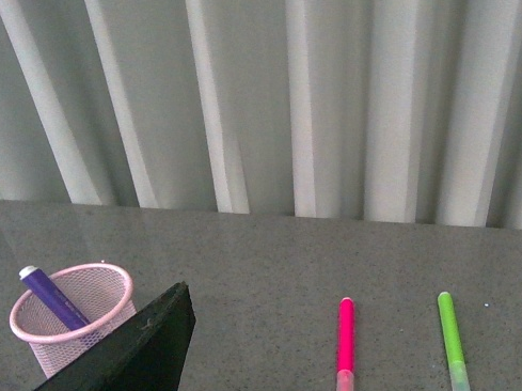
Hey, is the green marker @ (448, 324) within 600 millimetres of your fingertips right now? Answer yes or no. yes
Is the separation between the pink pen @ (347, 309) and the tool tip below 700 millimetres? Answer yes or no. yes
